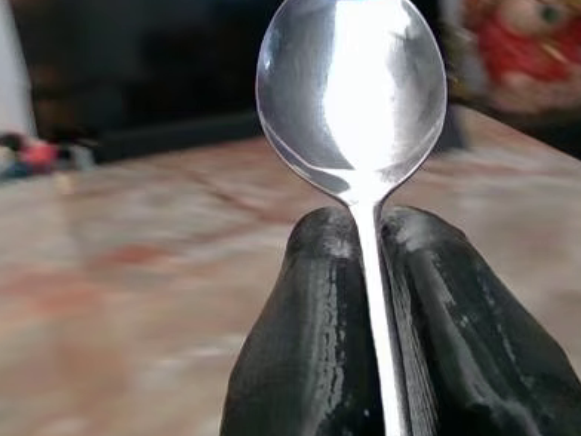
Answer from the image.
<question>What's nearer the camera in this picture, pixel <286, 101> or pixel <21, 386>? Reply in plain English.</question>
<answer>Comparing pixel <286, 101> with pixel <21, 386>, the nearer to the camera is pixel <286, 101>.</answer>
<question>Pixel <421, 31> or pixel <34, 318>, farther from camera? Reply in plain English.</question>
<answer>Ranking pixel <421, 31> and pixel <34, 318> by depth, the farther comes out as pixel <34, 318>.</answer>
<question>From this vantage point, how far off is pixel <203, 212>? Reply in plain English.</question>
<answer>From the lens, pixel <203, 212> is about 58.4 centimeters away.</answer>
